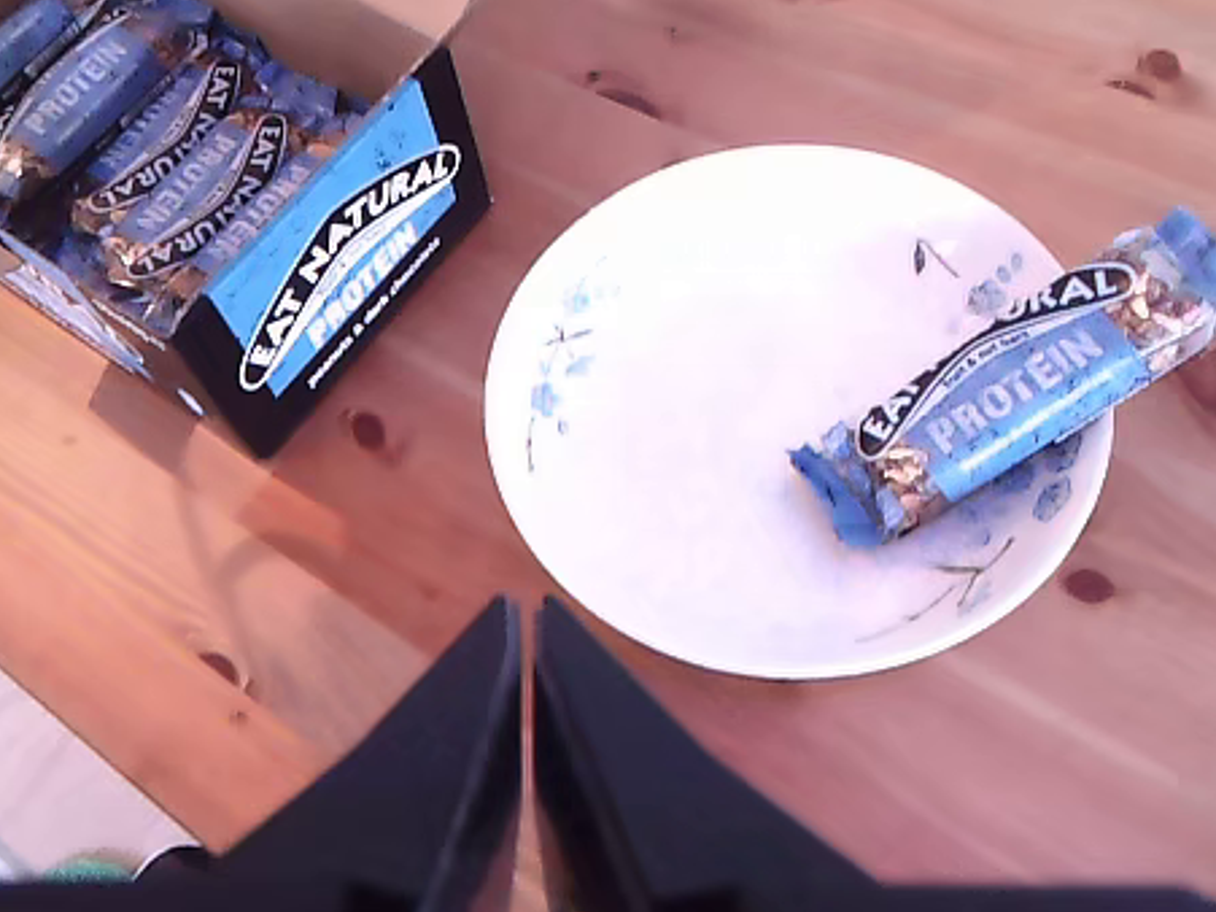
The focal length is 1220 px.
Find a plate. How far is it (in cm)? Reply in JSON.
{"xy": [748, 292], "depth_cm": 44.1}
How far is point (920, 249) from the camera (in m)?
0.426
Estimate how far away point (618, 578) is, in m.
0.390
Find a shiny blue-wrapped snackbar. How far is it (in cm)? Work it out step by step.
Position in the image: (1139, 311)
Opposite edges: (998, 320), (1071, 433)
Span in pixels = sqrt((1071 - 998)^2 + (433 - 320)^2) = 135 px
True span ≈ 3.9 cm
Distance from the camera = focal length * true span / span in pixels = 1220 * 3.9 / 135 = 35.2 cm
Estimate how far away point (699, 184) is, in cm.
43.7
